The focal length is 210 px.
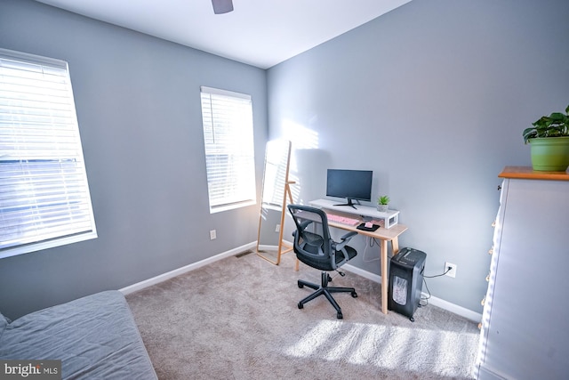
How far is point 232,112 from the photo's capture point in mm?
2979

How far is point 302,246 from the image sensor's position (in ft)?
6.84

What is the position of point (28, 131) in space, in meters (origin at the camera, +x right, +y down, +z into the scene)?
(-2.11, -0.48, 1.76)

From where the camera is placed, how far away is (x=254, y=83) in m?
3.15

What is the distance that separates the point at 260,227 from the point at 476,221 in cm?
245

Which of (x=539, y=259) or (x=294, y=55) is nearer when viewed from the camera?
(x=539, y=259)

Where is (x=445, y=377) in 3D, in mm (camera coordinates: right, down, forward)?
(1028, 1195, 1362)

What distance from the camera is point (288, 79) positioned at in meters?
2.98

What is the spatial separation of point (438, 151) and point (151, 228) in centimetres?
299

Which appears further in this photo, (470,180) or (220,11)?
(470,180)

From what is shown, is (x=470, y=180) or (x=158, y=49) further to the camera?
(x=158, y=49)

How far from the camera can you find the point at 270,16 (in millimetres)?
1986

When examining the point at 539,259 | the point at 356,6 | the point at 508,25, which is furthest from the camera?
the point at 356,6

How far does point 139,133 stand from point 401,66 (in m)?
2.68

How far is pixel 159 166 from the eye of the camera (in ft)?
7.91

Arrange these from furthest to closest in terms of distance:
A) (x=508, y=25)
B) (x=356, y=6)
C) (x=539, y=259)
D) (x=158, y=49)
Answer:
1. (x=158, y=49)
2. (x=356, y=6)
3. (x=508, y=25)
4. (x=539, y=259)

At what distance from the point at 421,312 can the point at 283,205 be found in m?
1.85

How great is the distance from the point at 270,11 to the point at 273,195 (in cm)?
205

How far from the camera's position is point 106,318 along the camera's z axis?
1.34 metres

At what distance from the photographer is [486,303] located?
4.33ft

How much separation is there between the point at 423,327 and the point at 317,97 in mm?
2571

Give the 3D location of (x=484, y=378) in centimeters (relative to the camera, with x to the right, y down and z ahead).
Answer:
(123, 115, 131)

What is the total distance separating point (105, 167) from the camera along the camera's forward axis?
2.07m
